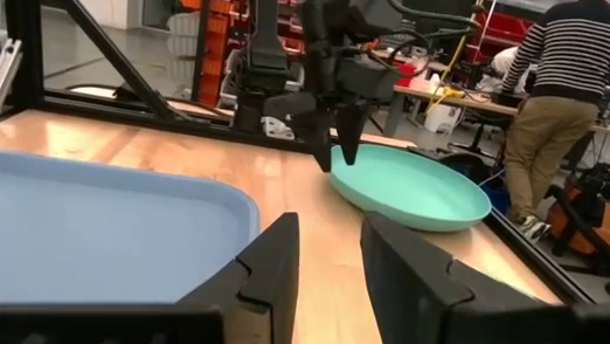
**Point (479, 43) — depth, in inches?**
132.5 inches

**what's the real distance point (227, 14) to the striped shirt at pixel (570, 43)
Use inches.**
77.8 inches

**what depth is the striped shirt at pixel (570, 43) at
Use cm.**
192.8 centimetres

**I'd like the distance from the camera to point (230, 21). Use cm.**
246.5 centimetres

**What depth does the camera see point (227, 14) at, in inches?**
96.5 inches

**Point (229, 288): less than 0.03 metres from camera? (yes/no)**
no

